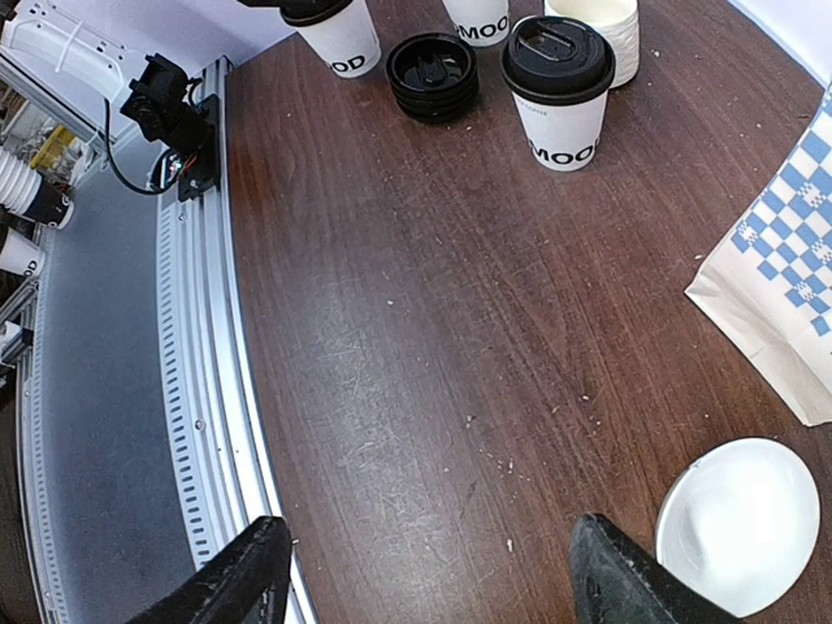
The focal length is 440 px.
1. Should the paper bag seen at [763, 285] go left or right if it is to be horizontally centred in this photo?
Left
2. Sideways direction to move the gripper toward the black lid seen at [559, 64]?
Right
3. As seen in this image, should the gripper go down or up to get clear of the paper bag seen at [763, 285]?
Down
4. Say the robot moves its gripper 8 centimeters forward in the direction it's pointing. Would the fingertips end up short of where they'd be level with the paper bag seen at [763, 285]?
Yes
